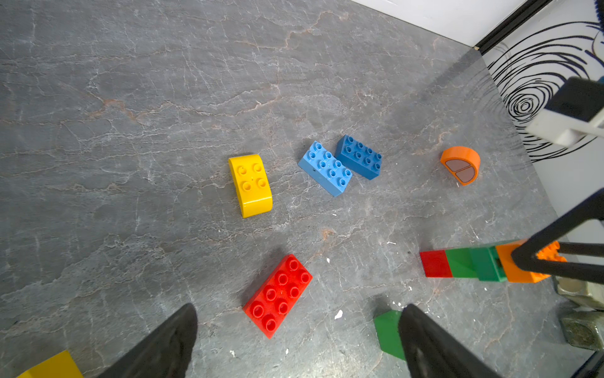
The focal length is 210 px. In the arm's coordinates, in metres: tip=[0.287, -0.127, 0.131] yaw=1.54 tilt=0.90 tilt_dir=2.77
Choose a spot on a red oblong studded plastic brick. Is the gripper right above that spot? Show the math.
Red oblong studded plastic brick: pixel (277, 294)
Spot straight below the gripper: (252, 293)
Offset right in the image ≈ 0.022 m
Offset up in the image ≈ -0.001 m
Image right, in the arm's axes = (cos(yaw), sin(yaw)) = (cos(1.54), sin(1.54)) = (0.031, 1.000)
Image up, in the arm's axes = (-sin(yaw), cos(yaw)) = (-1.000, 0.031)
Move = offset right × image right + offset up × image up = 0.022 × (0.031, 1.000) + (-0.001) × (-1.000, 0.031) = (0.002, 0.022) m
Target = tip + move = (0.287, -0.127) + (0.002, 0.022) = (0.289, -0.105) m
Length of the move = √(0.002² + 0.022²) = 0.022 m
Lined up (within 0.02 m)? 0.022 ≥ 0.02, so no
